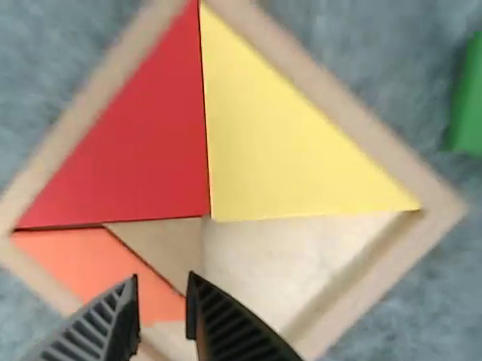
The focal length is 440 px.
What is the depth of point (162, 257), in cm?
15.6
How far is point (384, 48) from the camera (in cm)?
14.6
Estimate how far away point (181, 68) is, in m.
0.142
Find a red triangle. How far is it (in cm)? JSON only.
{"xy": [137, 168], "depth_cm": 14.9}
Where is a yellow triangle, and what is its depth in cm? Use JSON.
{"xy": [281, 161], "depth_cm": 14.6}
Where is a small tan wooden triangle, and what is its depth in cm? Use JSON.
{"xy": [169, 244], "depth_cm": 15.5}
